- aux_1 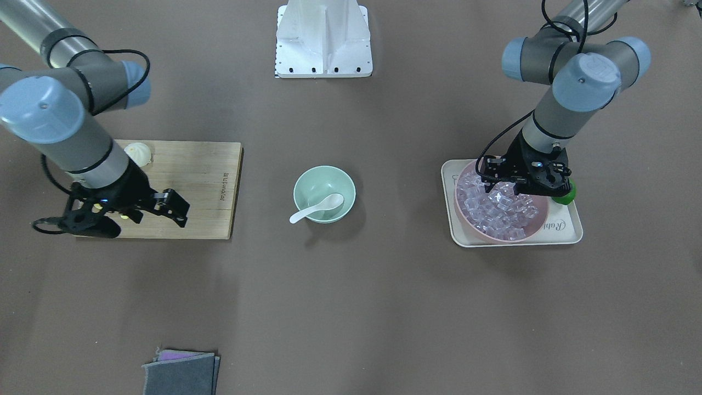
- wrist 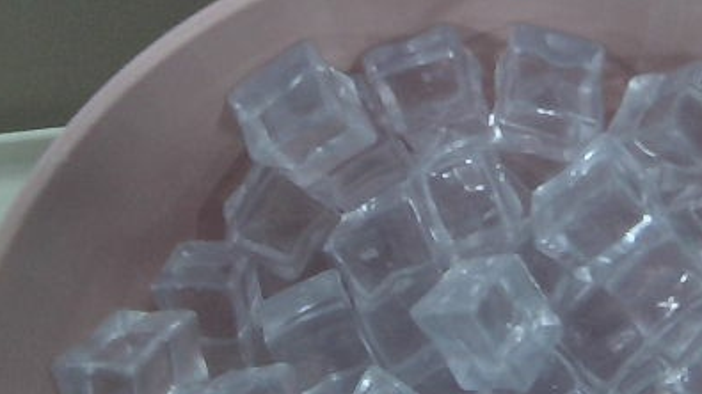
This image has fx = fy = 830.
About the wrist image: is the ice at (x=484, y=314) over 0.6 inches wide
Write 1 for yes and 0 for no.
1

